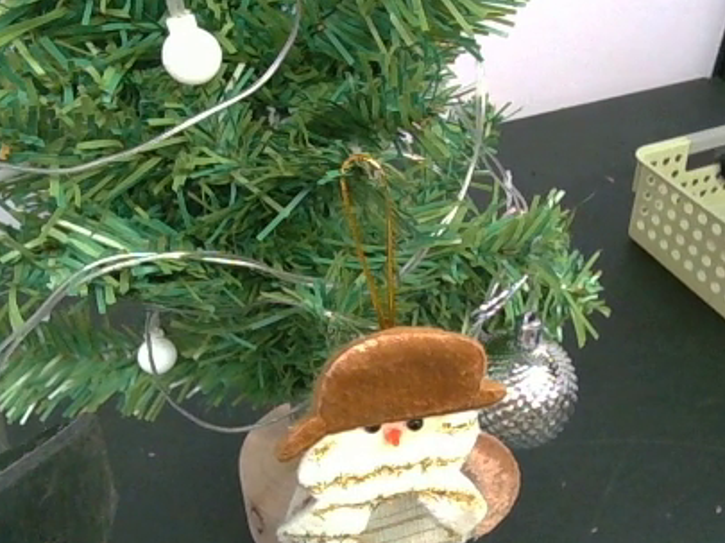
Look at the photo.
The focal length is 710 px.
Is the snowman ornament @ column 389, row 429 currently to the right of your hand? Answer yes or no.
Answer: No.
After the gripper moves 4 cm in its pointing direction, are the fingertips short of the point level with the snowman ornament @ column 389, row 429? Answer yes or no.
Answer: Yes.
